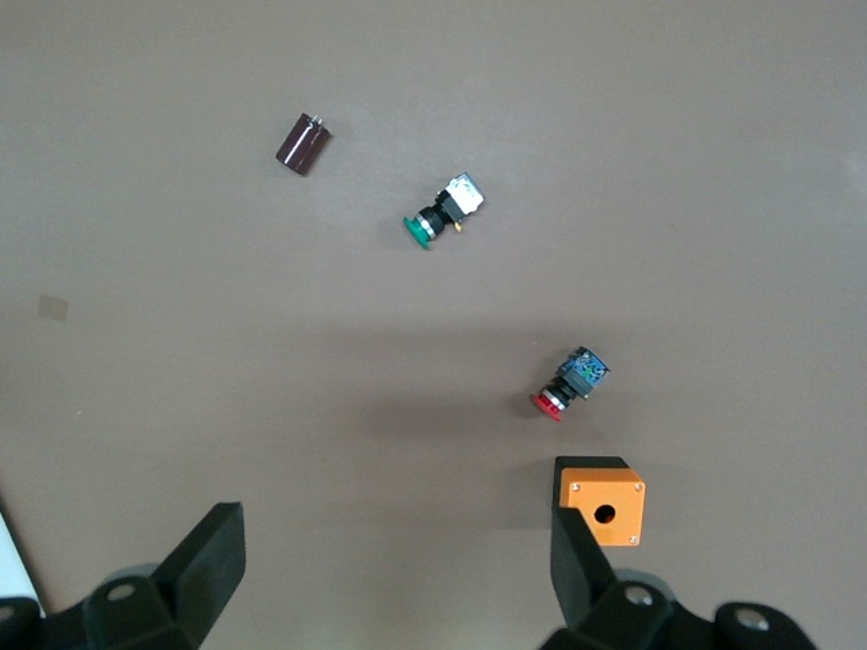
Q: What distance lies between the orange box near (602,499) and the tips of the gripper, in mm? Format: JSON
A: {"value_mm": 418}
